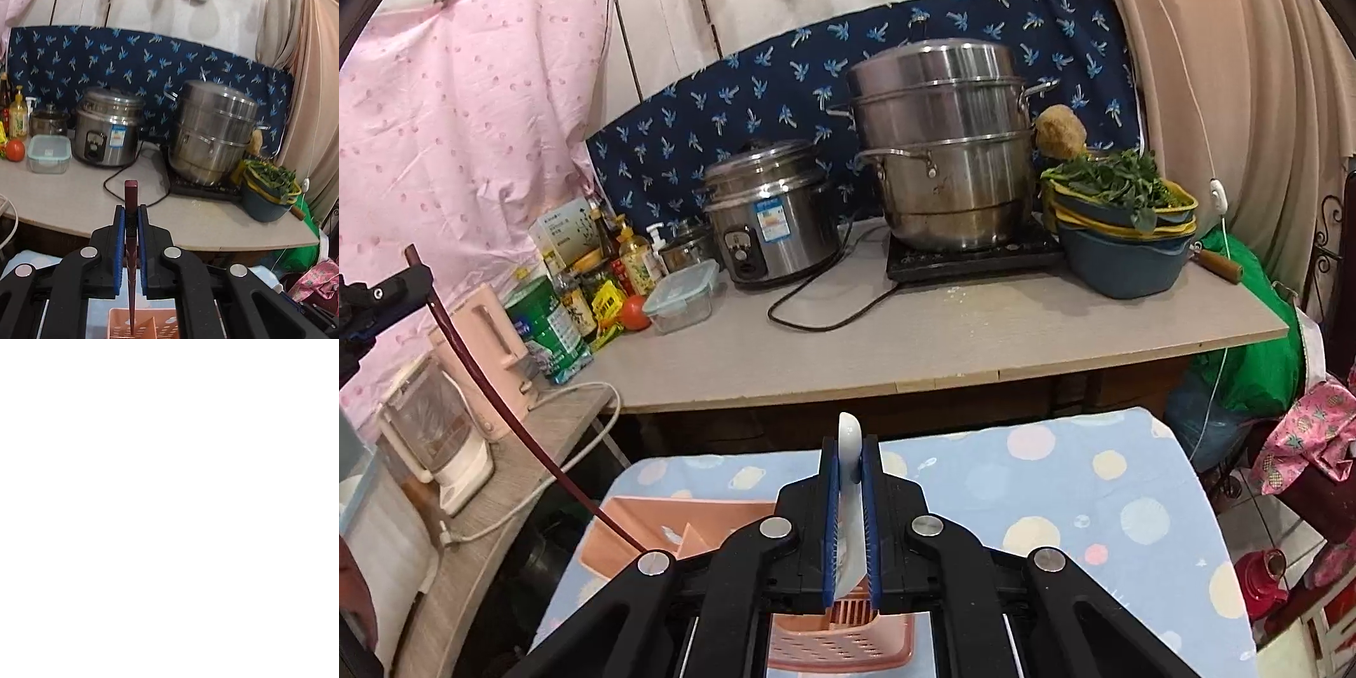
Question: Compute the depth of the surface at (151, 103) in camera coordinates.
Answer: 94 cm

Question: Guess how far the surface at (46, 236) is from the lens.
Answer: 49 cm

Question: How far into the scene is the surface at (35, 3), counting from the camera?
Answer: 67 cm

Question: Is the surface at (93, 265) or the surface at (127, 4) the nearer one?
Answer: The surface at (93, 265)

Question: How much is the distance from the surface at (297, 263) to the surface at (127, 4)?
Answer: 146 cm

